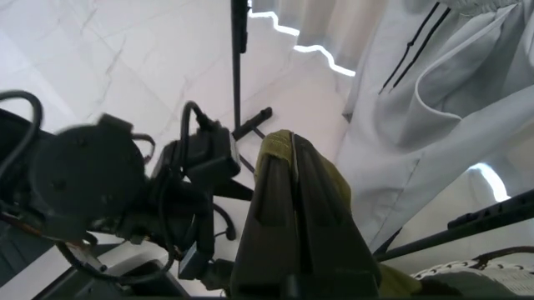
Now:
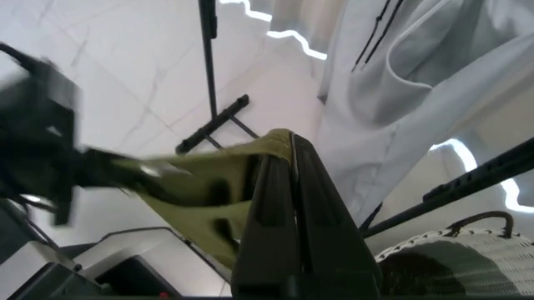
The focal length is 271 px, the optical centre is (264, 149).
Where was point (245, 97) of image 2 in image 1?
[269, 109]
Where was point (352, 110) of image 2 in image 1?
[378, 132]
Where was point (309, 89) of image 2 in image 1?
[333, 105]
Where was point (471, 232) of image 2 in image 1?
[500, 266]
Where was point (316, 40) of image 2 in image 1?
[343, 56]
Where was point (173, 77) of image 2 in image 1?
[200, 87]
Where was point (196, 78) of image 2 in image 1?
[222, 89]
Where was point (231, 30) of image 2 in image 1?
[259, 43]
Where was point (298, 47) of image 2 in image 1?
[323, 62]
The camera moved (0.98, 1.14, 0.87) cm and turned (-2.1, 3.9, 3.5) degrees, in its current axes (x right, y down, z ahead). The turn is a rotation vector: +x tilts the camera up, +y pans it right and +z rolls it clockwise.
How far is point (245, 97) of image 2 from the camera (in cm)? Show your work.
In image 1: (269, 109)
Lens distortion: small
Without the rotation = (269, 109) rotated by (2.1, -3.9, -3.5) degrees = (248, 99)
Shift in x = 248 - 245 = 3 px, too small to triangulate
Depth by eye ≈ 122.0 cm
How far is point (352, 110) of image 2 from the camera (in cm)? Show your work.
In image 1: (378, 132)
Lens distortion: small
Without the rotation = (378, 132) rotated by (2.1, -3.9, -3.5) degrees = (356, 116)
Shift in y = 116 - 110 = 6 px, too small to triangulate
Depth by eye ≈ 49.3 cm
